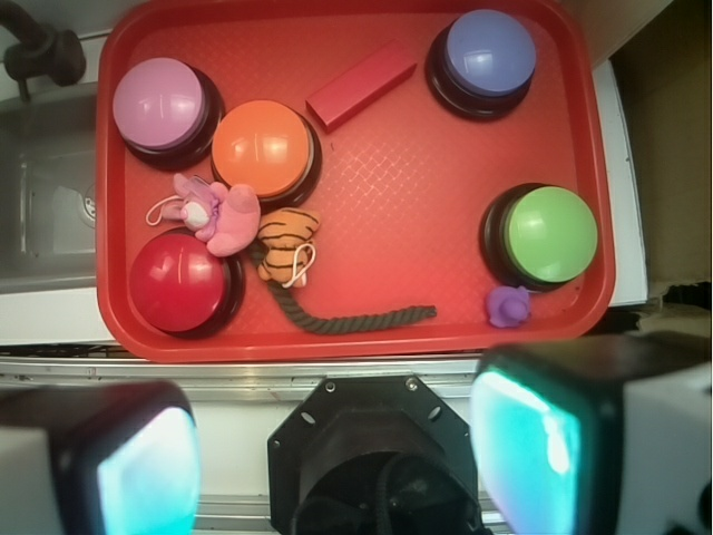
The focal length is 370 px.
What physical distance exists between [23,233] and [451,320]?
378 mm

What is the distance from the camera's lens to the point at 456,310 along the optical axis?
0.304m

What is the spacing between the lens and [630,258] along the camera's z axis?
0.315m

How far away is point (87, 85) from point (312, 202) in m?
0.231

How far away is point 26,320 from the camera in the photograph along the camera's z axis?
0.297 meters

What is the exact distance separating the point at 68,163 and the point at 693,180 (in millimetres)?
534

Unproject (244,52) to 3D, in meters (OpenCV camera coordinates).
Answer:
(-0.082, -0.191, 0.310)

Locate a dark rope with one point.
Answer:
(362, 320)

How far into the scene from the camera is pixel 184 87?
278 millimetres

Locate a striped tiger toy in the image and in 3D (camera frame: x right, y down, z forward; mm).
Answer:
(286,240), at (-38, -24, 271)

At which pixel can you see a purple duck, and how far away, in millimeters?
[511, 305], 285 millimeters

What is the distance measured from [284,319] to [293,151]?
0.132m

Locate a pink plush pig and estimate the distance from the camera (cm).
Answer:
(223, 214), 26.1 cm

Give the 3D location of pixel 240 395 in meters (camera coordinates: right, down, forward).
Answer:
(-0.079, 0.098, 0.294)

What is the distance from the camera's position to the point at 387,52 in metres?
0.302

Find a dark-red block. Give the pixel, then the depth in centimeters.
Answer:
[361, 85], 29.9 centimeters

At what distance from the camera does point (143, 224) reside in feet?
0.987

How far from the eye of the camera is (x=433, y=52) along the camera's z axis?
29.4 cm

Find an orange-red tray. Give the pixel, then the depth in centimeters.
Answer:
[358,178], 30.6 centimeters

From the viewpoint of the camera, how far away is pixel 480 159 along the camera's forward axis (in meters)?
0.309
